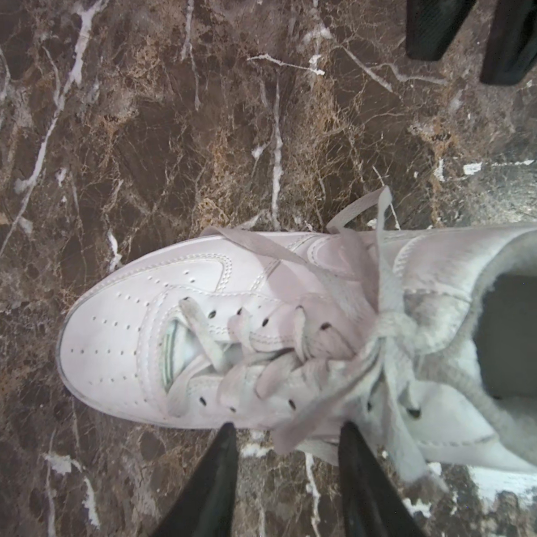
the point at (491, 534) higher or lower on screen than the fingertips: lower
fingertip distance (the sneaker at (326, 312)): 4.2 cm
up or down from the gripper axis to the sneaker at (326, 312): up
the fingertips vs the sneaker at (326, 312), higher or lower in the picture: lower
